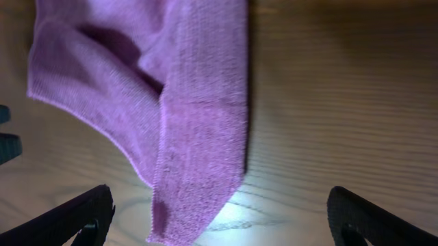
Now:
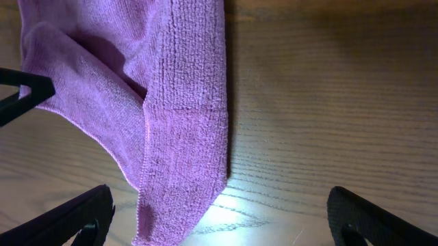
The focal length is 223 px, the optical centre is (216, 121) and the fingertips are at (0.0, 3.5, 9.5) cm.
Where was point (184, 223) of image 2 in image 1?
[199, 220]
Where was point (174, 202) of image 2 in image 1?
[189, 199]
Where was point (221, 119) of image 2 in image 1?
[240, 114]
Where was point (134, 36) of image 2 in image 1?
[152, 29]
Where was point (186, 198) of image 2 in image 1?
[202, 195]
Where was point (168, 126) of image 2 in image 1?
[184, 121]
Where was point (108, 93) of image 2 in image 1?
[121, 87]
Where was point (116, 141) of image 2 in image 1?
[129, 136]
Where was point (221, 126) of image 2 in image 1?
[240, 120]
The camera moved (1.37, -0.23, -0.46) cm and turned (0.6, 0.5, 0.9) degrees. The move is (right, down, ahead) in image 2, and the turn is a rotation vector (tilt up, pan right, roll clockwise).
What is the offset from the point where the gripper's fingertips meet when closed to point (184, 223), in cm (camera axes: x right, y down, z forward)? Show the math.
In image 1: (199, 220)
Lens distortion: small
With the camera's turn undone = (199, 220) rotated by (-0.6, -0.5, -0.9) degrees = (199, 223)
Shift in x = 199 - 184 = 15 px
Pixels from centre = 199 - 216 = -17 px
Depth = (focal length × move right - pixels from centre × move ahead) / shift = (223 × 1.37 - (-17) × (-0.46)) / 15 = (305.51 - 7.82) / 15 = 297.69 / 15 = 19.8 cm
Right of the camera = (x - centre x) × depth / focal length = (184 - 216) × 19.8 / 223 = -2.8 cm
Down from the camera = (y - centre y) × depth / focal length = (223 - 121) × 19.8 / 223 = 9.1 cm
Offset = (right, down, depth) - fingertips = (-2.8, 9.1, 19.8) - (0.0, 3.5, 9.5) = (-2.8, 5.6, 10.3) cm
If I closed now, would that point be between the fingertips? no
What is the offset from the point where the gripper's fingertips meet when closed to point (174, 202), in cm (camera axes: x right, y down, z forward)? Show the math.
In image 1: (189, 199)
Lens distortion: small
With the camera's turn undone = (189, 199) rotated by (-0.6, -0.5, -0.9) degrees = (188, 202)
Shift in x = 188 - 174 = 14 px
Pixels from centre = 188 - 216 = -28 px
Depth = (focal length × move right - pixels from centre × move ahead) / shift = (223 × 1.37 - (-28) × (-0.46)) / 14 = (305.51 - 12.88) / 14 = 292.63 / 14 = 20.9 cm
Right of the camera = (x - centre x) × depth / focal length = (174 - 216) × 20.9 / 223 = -3.9 cm
Down from the camera = (y - centre y) × depth / focal length = (202 - 121) × 20.9 / 223 = 7.6 cm
Offset = (right, down, depth) - fingertips = (-3.9, 7.6, 20.9) - (0.0, 3.5, 9.5) = (-3.9, 4.1, 11.4) cm
If I closed now, would that point be between the fingertips? no
